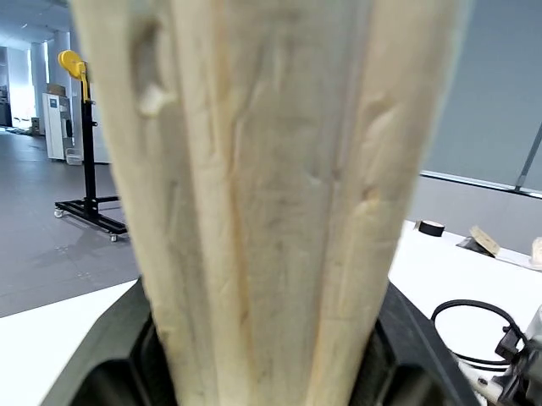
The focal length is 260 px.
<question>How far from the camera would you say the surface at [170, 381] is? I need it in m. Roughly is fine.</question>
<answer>That's 0.06 m.</answer>
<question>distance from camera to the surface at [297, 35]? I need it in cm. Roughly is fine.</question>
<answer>Somewhere near 4 cm.</answer>
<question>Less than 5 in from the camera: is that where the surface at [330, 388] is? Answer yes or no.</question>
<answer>Yes.</answer>
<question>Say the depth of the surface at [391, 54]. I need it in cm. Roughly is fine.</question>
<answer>I'd say 4 cm.</answer>
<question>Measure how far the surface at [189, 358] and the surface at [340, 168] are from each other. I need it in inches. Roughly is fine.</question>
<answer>Close to 2 in.</answer>
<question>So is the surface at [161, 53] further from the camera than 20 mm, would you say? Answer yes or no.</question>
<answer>Yes.</answer>
